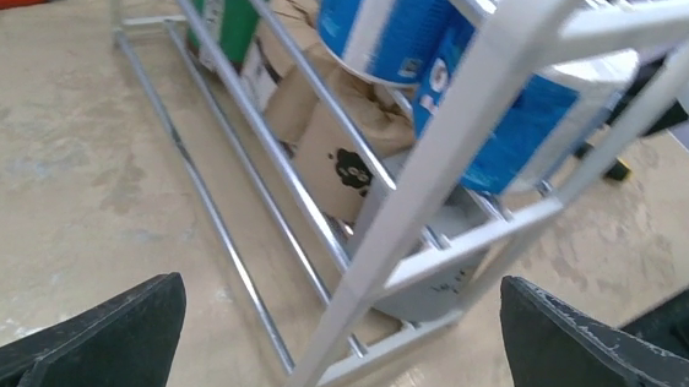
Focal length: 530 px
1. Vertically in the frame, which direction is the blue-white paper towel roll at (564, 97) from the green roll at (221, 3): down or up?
down
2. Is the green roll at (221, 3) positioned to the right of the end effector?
no
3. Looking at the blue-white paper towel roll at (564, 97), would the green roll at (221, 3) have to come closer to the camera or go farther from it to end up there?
closer
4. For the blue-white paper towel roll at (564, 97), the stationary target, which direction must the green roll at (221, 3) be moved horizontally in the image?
right
